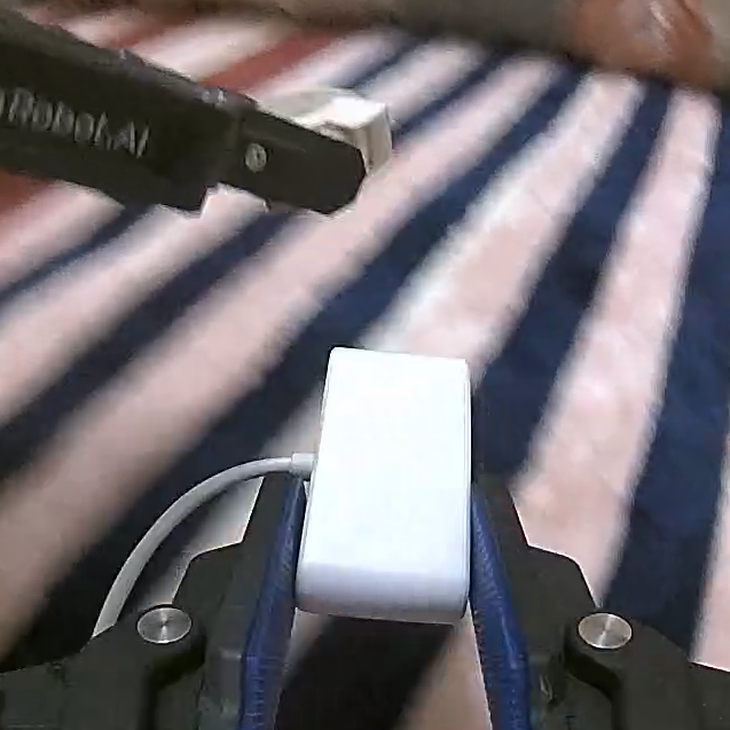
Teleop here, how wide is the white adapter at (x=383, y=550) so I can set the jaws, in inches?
Something like 1.0 inches.
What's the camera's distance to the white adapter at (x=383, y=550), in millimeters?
That's 104 millimeters.
